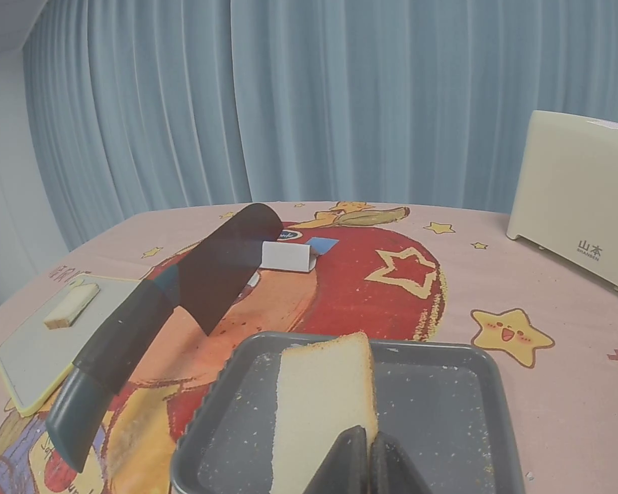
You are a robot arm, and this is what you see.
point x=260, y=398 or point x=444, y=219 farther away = point x=444, y=219
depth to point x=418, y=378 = 4.7 inches
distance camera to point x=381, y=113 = 31.5 inches
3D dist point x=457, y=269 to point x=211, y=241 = 8.5 inches
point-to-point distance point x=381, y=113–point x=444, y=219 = 23.6 inches
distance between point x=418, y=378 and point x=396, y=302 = 3.1 inches
